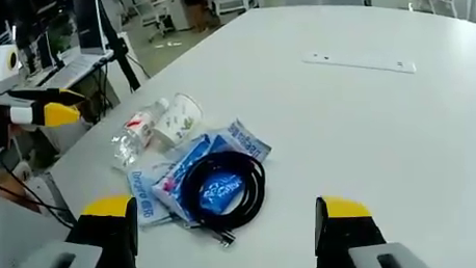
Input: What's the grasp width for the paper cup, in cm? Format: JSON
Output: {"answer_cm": 5.4}
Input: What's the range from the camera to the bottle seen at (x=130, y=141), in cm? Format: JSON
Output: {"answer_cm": 38.6}
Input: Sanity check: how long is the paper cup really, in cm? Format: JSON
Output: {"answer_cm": 8.7}
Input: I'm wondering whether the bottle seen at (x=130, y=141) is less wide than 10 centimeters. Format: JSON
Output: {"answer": true}
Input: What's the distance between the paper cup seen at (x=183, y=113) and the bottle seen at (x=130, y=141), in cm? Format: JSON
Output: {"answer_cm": 12.0}
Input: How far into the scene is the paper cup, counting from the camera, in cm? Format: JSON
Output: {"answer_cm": 37.5}
